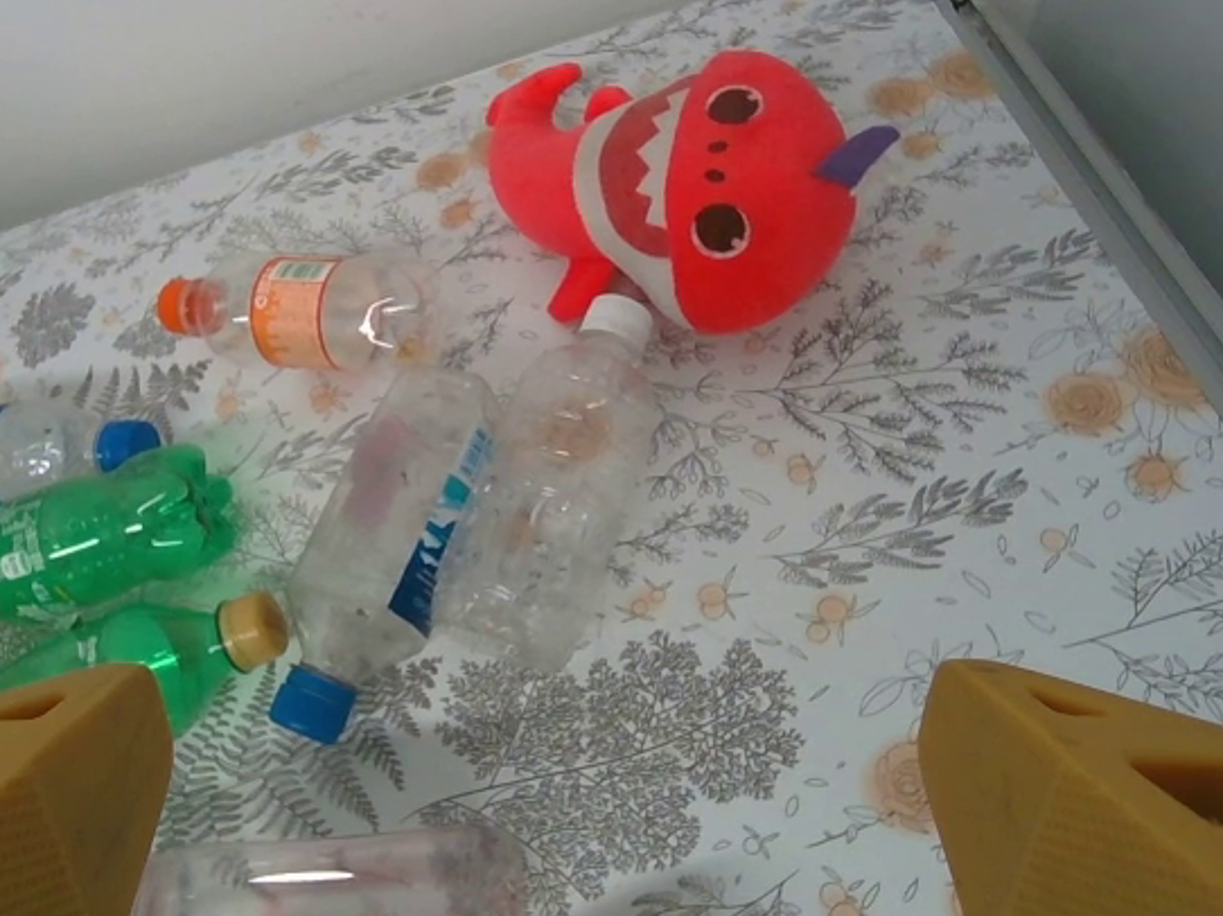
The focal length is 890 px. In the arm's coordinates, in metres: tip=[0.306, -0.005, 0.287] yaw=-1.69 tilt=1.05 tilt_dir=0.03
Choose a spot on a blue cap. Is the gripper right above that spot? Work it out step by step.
Blue cap: at (314, 702)
Where the gripper would land: (738, 878)
Gap right in the picture ≈ -0.152 m
Gap up in the picture ≈ 0.060 m
Picture right, in the arm's axes = (cos(yaw), sin(yaw)) = (cos(-1.69), sin(-1.69)) = (-0.119, -0.993)
Picture up, in the arm's axes = (-sin(yaw), cos(yaw)) = (0.993, -0.119)
Move = gap right × picture right + gap up × picture up = -0.152 × (-0.119, -0.993) + 0.060 × (0.993, -0.119) = (0.078, 0.144) m
Target = tip + move = (0.306, -0.005) + (0.078, 0.144) = (0.384, 0.139) m
Distance to move = √(0.078² + 0.144²) = 0.164 m
Lined up (within 0.02 m)? 0.164 ≥ 0.02, so no
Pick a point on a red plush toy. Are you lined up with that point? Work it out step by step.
Red plush toy: at (705, 188)
Where the gripper would land: (738, 878)
Gap right in the picture ≈ 0.023 m, after correcting for the viewing angle (in raw pixels, the point is left of the landing spot)
Gap up in the picture ≈ 0.246 m
Picture right, in the arm's axes = (cos(yaw), sin(yaw)) = (cos(-1.69), sin(-1.69)) = (-0.119, -0.993)
Picture up, in the arm's axes = (-sin(yaw), cos(yaw)) = (0.993, -0.119)
Move = gap right × picture right + gap up × picture up = 0.023 × (-0.119, -0.993) + 0.246 × (0.993, -0.119) = (0.242, -0.052) m
Target = tip + move = (0.306, -0.005) + (0.242, -0.052) = (0.548, -0.057) m
Distance to move = √(0.242² + (-0.052)²) = 0.248 m
Lined up (within 0.02 m)? 0.248 ≥ 0.02, so no
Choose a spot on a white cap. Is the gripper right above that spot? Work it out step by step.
White cap: at (619, 316)
Where the gripper would land: (738, 878)
Gap right in the picture ≈ -0.023 m
Gap up in the picture ≈ 0.219 m
Picture right, in the arm's axes = (cos(yaw), sin(yaw)) = (cos(-1.69), sin(-1.69)) = (-0.119, -0.993)
Picture up, in the arm's axes = (-sin(yaw), cos(yaw)) = (0.993, -0.119)
Move = gap right × picture right + gap up × picture up = -0.023 × (-0.119, -0.993) + 0.219 × (0.993, -0.119) = (0.220, -0.003) m
Target = tip + move = (0.306, -0.005) + (0.220, -0.003) = (0.526, -0.008) m
Distance to move = √(0.220² + (-0.003)²) = 0.220 m
Lined up (within 0.02 m)? 0.220 ≥ 0.02, so no
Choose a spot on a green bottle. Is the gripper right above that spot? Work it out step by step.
Green bottle: at (64, 549)
Where the gripper would land: (738, 878)
Gap right in the picture ≈ -0.277 m
Gap up in the picture ≈ 0.131 m
Picture right, in the arm's axes = (cos(yaw), sin(yaw)) = (cos(-1.69), sin(-1.69)) = (-0.119, -0.993)
Picture up, in the arm's axes = (-sin(yaw), cos(yaw)) = (0.993, -0.119)
Move = gap right × picture right + gap up × picture up = -0.277 × (-0.119, -0.993) + 0.131 × (0.993, -0.119) = (0.163, 0.259) m
Target = tip + move = (0.306, -0.005) + (0.163, 0.259) = (0.469, 0.254) m
Distance to move = √(0.163² + 0.259²) = 0.306 m
Lined up (within 0.02 m)? 0.306 ≥ 0.02, so no
